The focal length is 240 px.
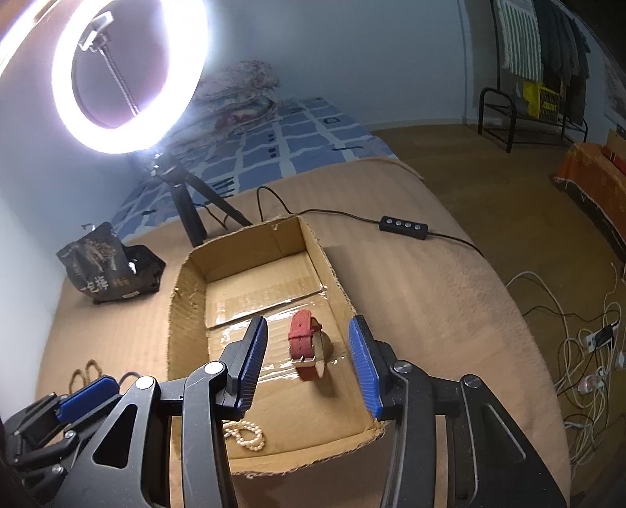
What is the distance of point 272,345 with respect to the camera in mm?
246

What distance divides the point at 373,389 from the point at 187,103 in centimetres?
28.4

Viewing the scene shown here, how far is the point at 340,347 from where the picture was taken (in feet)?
0.745

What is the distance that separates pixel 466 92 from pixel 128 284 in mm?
2181

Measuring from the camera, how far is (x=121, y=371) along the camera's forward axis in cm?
25.4

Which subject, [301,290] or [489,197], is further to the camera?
[489,197]

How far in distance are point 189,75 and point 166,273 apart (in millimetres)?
327

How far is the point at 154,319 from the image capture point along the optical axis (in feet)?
1.022

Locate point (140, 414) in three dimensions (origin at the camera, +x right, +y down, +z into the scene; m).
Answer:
(-0.050, 0.046, 0.047)

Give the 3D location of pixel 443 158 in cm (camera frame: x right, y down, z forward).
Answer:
(72.3, -54.0, 105.9)

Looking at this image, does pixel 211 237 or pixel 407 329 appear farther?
pixel 211 237

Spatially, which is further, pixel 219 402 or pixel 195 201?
pixel 195 201

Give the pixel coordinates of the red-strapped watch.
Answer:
[307, 344]

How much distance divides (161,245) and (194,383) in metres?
0.469

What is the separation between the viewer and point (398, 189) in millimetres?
396

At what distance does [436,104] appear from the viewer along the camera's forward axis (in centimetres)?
130.0

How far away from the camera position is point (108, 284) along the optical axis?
329mm

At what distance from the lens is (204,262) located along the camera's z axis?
1.006 feet
